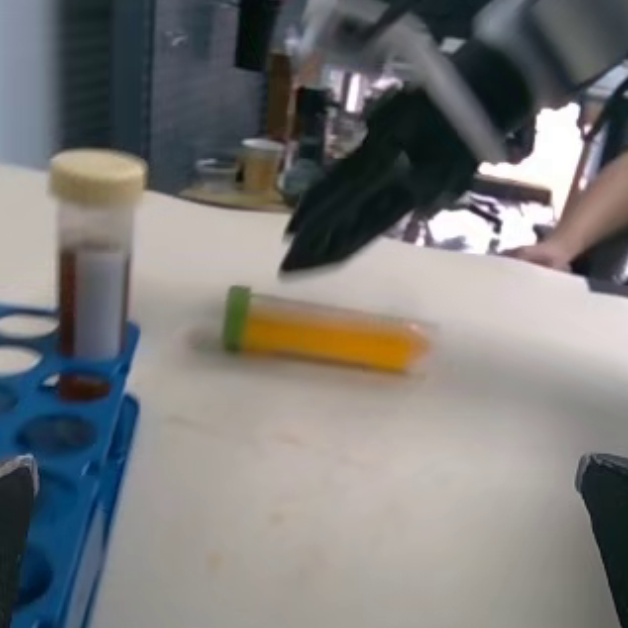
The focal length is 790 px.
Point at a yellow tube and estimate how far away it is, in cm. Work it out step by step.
Location: (264, 323)
Edge pixels: (226, 317), (428, 344)
Size in pixels = √((428 - 226)² + (344 - 317)²) = 204 px
Real size ≈ 11.0 cm
Distance from the camera = focal length · real size / size in pixels = 790 · 11.0 / 204 = 42.6 cm
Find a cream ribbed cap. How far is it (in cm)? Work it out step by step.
Location: (102, 179)
Edge pixels: (50, 177), (145, 177)
Size in pixels = 145 - 50 = 95 px
Real size ≈ 3.4 cm
Distance from the camera = focal length · real size / size in pixels = 790 · 3.4 / 95 = 28.3 cm
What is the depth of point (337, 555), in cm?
28.9
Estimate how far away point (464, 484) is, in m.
0.34
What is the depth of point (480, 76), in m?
0.36
